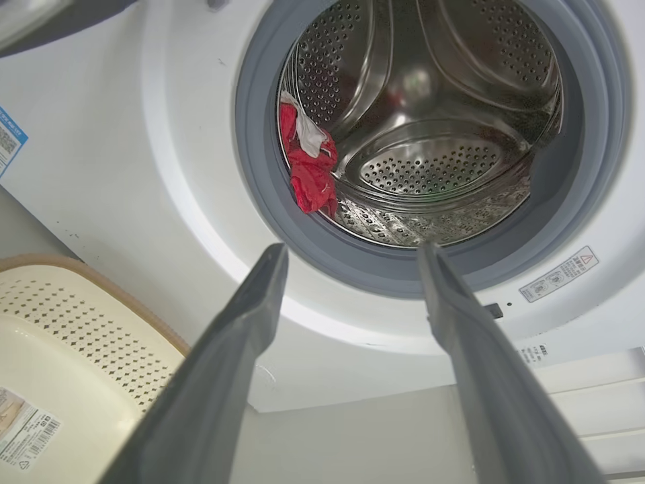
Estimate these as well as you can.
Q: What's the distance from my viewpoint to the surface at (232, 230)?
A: Approximately 40.4 centimetres
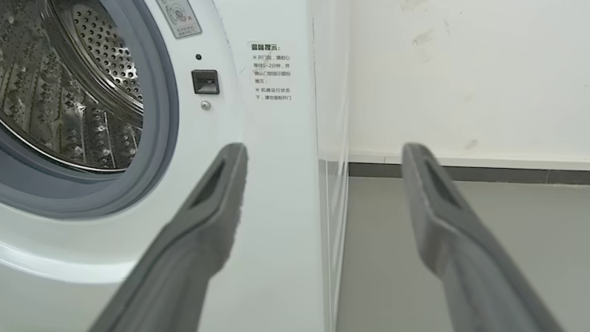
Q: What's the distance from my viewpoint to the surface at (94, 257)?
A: Approximately 50.4 centimetres
